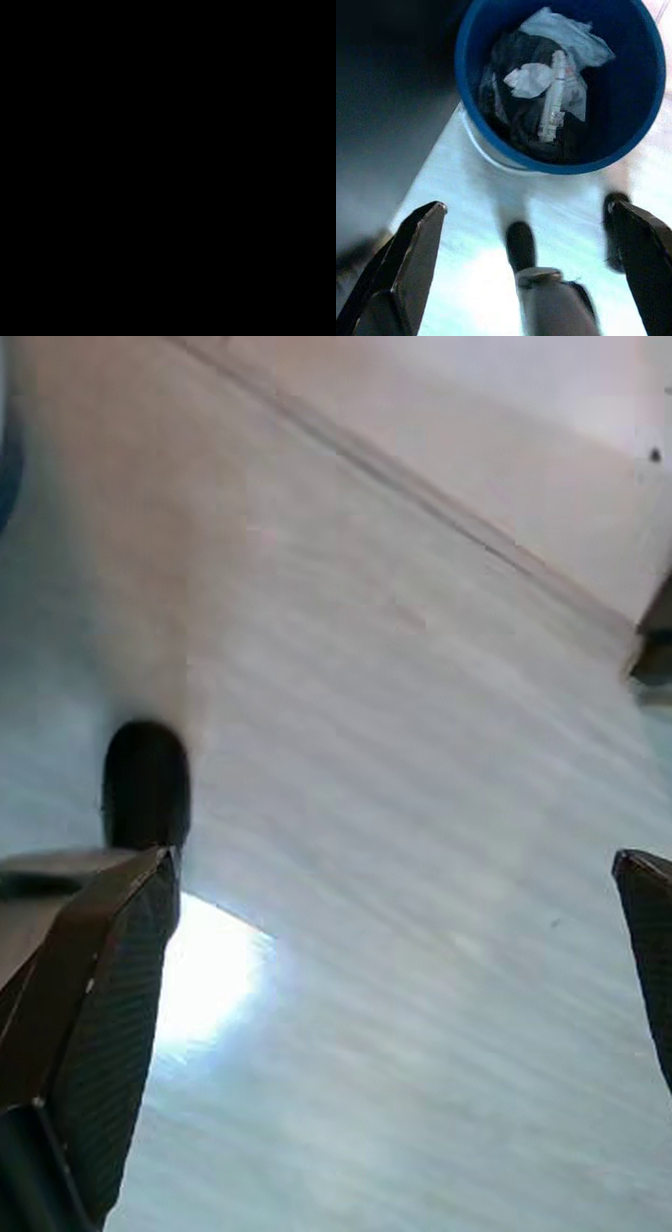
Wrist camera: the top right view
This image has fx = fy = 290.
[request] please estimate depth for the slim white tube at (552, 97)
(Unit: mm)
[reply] 501 millimetres
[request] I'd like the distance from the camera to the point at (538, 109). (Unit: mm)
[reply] 512 millimetres
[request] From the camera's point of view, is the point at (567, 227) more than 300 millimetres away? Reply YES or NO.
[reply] YES
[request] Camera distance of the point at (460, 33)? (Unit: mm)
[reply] 380 millimetres
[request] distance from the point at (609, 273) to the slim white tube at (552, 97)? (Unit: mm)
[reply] 430 millimetres
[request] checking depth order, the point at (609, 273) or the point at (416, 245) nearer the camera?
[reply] the point at (416, 245)
